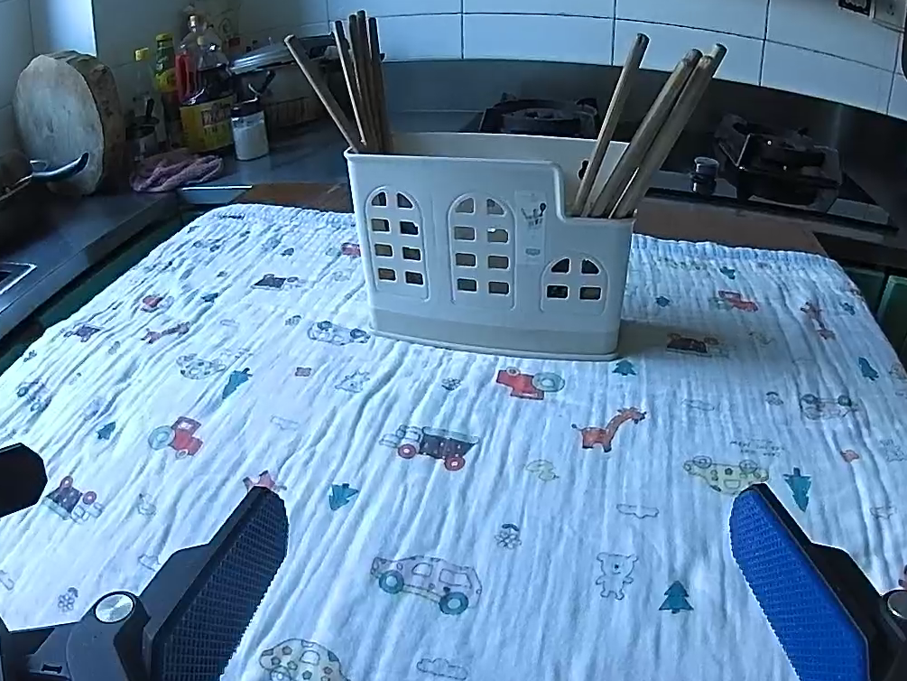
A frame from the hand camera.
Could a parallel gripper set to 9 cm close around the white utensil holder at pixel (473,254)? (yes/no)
No.
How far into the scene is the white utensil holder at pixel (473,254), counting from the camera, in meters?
0.363 m.
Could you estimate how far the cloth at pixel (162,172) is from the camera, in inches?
31.5 in.
